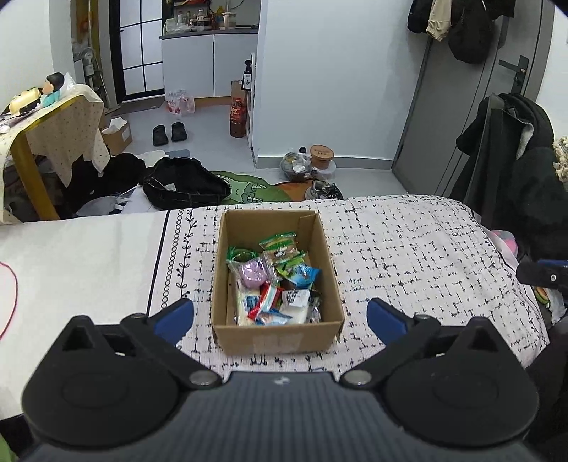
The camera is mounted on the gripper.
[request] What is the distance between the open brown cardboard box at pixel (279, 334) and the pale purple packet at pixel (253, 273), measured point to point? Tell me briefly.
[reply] Roughly 4 in in a straight line.
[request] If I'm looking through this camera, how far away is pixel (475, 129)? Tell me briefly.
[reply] I'd estimate 26 in.
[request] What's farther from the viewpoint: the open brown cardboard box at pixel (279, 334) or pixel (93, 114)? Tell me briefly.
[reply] Pixel (93, 114) sits farther back.
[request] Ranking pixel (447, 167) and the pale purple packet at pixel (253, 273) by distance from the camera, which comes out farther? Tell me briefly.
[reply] It would be pixel (447, 167).
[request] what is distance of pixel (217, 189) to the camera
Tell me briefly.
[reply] It's roughly 46 in from the lens.
